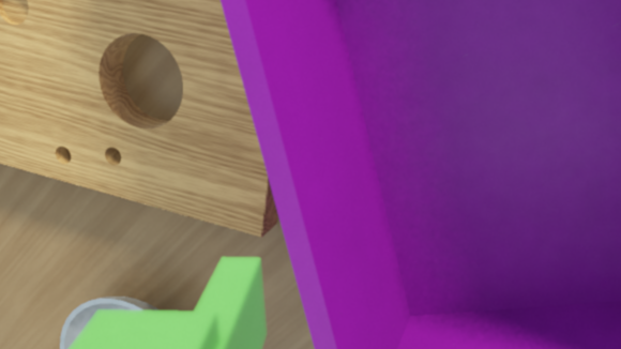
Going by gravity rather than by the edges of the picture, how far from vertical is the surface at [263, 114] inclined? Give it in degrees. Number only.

90

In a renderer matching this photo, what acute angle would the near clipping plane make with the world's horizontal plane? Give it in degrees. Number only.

28

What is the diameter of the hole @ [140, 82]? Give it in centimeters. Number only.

5.0

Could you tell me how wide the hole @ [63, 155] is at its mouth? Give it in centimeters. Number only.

1.1

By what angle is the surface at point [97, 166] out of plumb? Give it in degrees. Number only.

90

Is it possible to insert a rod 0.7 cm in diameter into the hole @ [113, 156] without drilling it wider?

yep

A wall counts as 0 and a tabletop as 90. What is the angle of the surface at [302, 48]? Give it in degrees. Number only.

0

